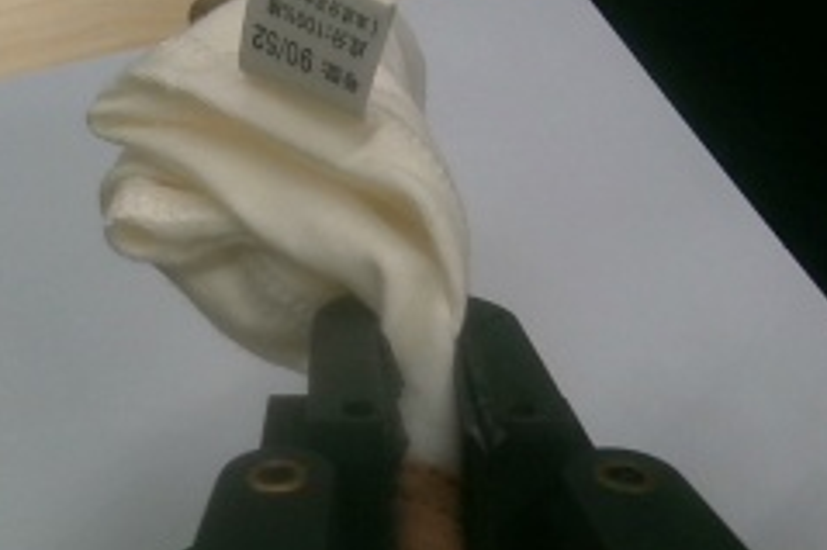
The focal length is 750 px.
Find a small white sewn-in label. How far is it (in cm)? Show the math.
Position in the image: (316, 19)
Opposite edges: (251, 3), (380, 54)
Size in pixels = sqrt((380 - 251)^2 + (54 - 3)^2) = 139 px
Real size: about 1.8 cm
Depth = focal length * real size / size in pixels = 750 * 1.8 / 139 = 9.7 cm
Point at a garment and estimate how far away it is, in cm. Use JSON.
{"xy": [282, 198], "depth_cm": 9.4}
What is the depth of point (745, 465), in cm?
38.4
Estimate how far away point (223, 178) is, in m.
0.096
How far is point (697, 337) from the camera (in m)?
0.409
